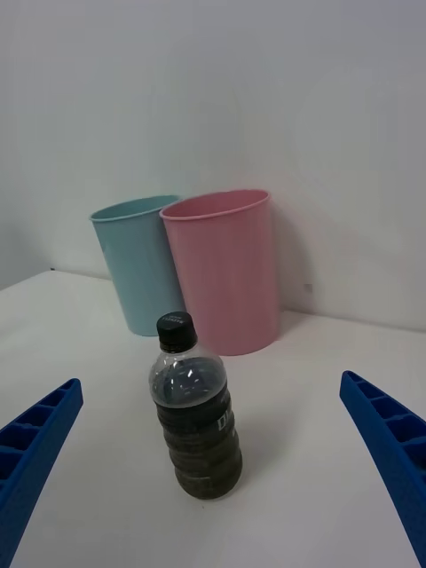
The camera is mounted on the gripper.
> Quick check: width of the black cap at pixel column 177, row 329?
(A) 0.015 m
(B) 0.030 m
B
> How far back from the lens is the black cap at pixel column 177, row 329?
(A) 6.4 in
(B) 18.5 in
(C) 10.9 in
C
